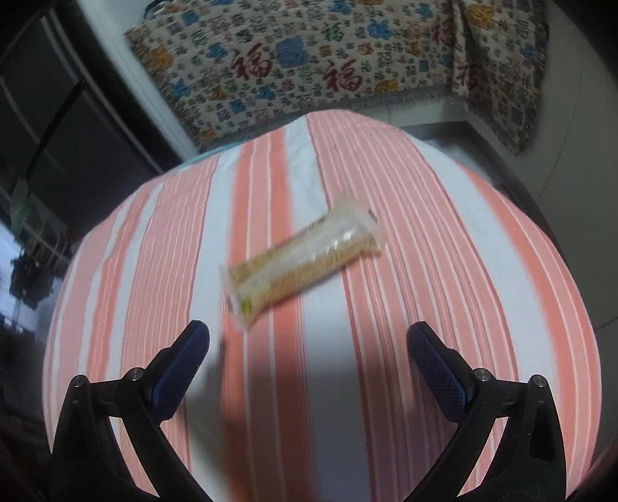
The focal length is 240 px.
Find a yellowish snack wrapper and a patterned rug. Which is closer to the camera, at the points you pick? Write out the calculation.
Yellowish snack wrapper: pixel (348, 232), depth ≈ 12.0 cm
Patterned rug: pixel (236, 68), depth ≈ 50.6 cm
Comparison: 12.0 < 50.6
Closer: yellowish snack wrapper
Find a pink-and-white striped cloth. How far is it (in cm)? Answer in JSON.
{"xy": [312, 405], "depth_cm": 9.9}
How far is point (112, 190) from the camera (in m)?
0.719
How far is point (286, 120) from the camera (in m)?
0.686
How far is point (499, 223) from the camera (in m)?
0.111
